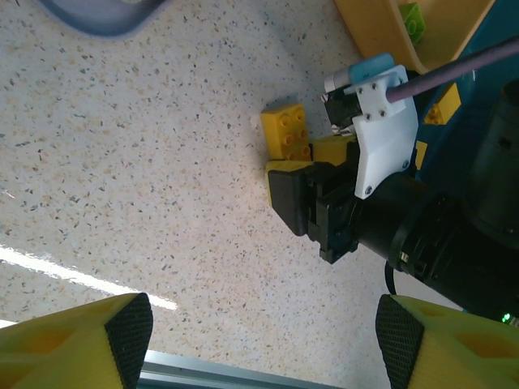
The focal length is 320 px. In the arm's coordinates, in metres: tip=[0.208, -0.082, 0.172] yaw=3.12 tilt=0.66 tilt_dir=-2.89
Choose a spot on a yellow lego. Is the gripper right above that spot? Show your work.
Yellow lego: pixel (285, 130)
Spot straight below the gripper: (124, 186)
Gap right in the picture ≈ 0.127 m
Gap up in the picture ≈ 0.032 m
Picture right, in the arm's axes = (cos(yaw), sin(yaw)) = (cos(3.12), sin(3.12)) = (-1.000, 0.022)
Picture up, in the arm's axes = (-sin(yaw), cos(yaw)) = (-0.022, -1.000)
Move = gap right × picture right + gap up × picture up = 0.127 × (-1.000, 0.022) + 0.032 × (-0.022, -1.000) = (-0.128, -0.029) m
Target = tip + move = (0.208, -0.082) + (-0.128, -0.029) = (0.080, -0.111) m
Distance to move = √((-0.128)² + (-0.029)²) = 0.131 m
Lined up (within 0.02 m)? 0.131 ≥ 0.02, so no
